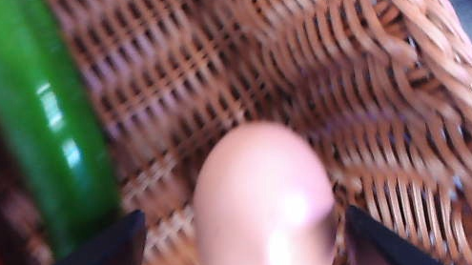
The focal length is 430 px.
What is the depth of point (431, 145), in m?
0.13
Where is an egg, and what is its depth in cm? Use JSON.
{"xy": [263, 200], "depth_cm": 12.2}
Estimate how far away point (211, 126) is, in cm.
15.7
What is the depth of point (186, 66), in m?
0.15
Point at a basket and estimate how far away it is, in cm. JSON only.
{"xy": [215, 8], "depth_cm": 15.4}
